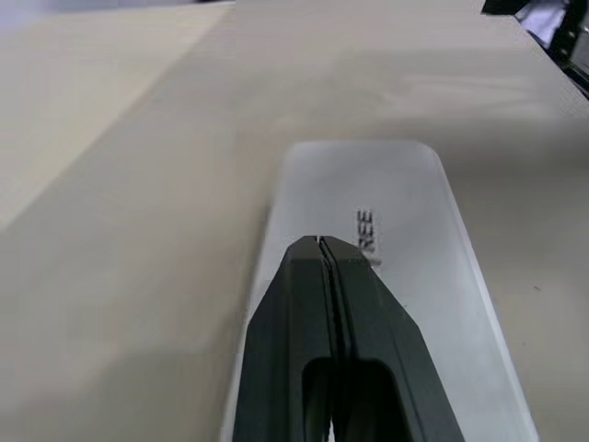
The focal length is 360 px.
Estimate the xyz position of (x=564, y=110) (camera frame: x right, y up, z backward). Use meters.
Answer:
(0.205, 0.085, -0.271)

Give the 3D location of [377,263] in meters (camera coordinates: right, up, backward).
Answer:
(0.028, -0.014, -0.123)

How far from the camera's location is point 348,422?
0.064 meters

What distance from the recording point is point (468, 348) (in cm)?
10.5

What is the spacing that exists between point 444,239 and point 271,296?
3.41 inches

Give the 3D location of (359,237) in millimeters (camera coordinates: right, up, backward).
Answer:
(24, -5, -132)

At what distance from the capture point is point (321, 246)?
0.084m

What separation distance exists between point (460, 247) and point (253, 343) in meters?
0.099

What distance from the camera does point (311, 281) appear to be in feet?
0.224

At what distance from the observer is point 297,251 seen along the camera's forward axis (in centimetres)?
8.1

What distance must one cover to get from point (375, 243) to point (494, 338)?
0.047 meters

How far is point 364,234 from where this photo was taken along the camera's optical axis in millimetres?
132

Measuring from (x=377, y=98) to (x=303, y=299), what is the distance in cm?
28.2

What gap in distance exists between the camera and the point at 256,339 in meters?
0.063

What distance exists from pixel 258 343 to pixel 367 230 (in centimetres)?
8.1

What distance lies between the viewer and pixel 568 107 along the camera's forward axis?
0.274 metres

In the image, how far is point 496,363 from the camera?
0.337 ft
